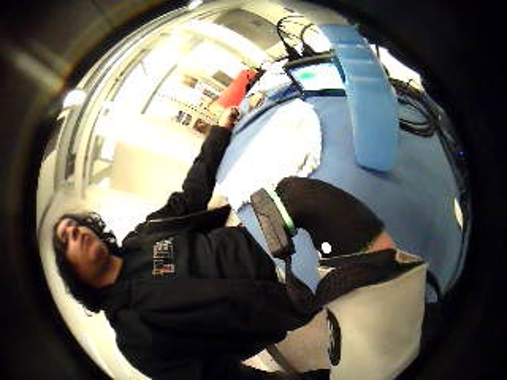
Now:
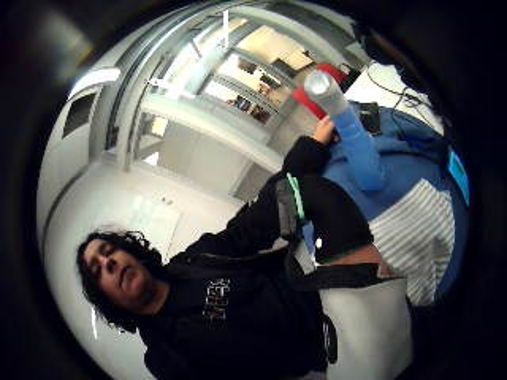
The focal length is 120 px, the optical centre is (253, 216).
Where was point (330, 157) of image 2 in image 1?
[231, 135]
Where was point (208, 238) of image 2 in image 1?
[153, 214]
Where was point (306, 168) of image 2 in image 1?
[215, 146]
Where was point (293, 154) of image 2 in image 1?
[206, 140]
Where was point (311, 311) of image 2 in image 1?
[241, 245]
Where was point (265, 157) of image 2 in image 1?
hidden
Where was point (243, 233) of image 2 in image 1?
[178, 204]
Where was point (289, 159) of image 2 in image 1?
[204, 144]
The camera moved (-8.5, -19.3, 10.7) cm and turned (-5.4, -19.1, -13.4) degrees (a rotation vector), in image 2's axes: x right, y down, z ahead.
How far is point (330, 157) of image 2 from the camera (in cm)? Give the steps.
Match in image 1: (231, 135)
Lens distortion: too large to triangulate
Depth ≈ 27.9 cm
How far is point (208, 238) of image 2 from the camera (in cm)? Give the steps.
Match in image 1: (153, 214)
Lens distortion: too large to triangulate
Depth ≈ 37.6 cm
